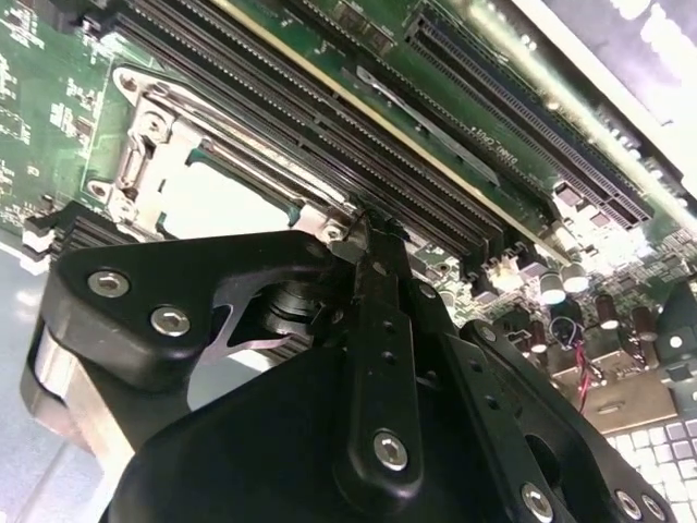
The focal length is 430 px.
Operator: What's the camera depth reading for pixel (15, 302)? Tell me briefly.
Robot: The distance from the camera to pixel (15, 302) is 7.6 inches.
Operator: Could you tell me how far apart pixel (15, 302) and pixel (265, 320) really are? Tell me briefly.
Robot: Straight-line distance, pixel (15, 302) to pixel (265, 320): 6.0 inches.
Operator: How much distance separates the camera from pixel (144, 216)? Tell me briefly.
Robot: Pixel (144, 216) has a depth from the camera of 6.6 inches.
